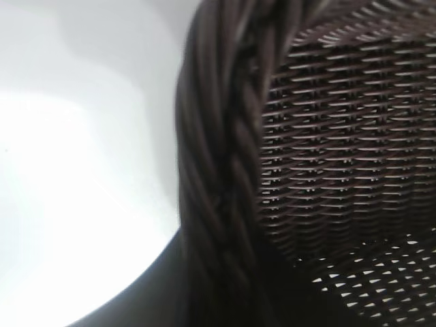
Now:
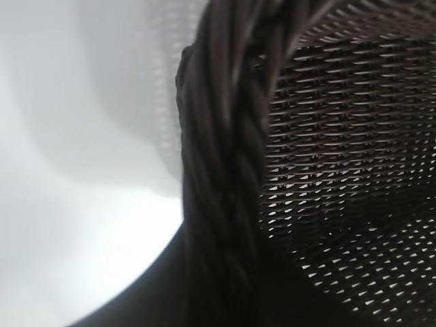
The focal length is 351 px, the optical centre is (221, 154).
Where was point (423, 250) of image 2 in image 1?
out of view
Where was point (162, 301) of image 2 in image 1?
on the gripper
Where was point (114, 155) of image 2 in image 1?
[150, 168]
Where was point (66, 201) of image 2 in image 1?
[81, 211]
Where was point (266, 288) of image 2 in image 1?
on the gripper
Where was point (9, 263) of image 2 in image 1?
out of view
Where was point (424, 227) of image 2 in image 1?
out of view
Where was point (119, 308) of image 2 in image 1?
on the gripper
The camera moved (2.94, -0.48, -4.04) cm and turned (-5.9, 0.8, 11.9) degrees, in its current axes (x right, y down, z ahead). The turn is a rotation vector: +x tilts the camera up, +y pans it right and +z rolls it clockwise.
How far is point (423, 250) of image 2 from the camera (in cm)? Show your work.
Match in image 1: out of view, so can't triangulate
Estimated depth ≈ 23.1 cm
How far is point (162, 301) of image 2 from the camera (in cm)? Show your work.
Match in image 1: it moves with the camera, so can't triangulate
Estimated depth ≈ 6.7 cm
